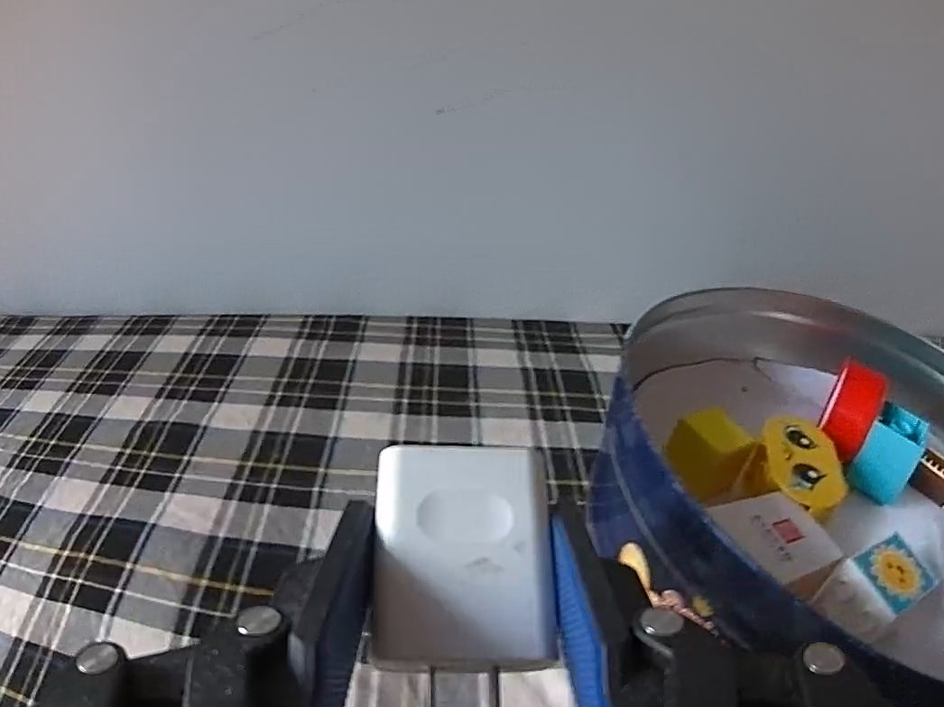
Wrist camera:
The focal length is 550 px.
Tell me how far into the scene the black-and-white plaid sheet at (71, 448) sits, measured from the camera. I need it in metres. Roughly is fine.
0.24
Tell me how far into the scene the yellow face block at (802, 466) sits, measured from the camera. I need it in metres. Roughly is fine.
0.20
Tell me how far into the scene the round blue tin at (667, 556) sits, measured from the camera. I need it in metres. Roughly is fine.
0.15
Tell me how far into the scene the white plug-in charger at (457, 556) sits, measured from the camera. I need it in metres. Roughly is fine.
0.10
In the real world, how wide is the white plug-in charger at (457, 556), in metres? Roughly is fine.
0.03
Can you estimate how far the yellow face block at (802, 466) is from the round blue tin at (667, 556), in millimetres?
98
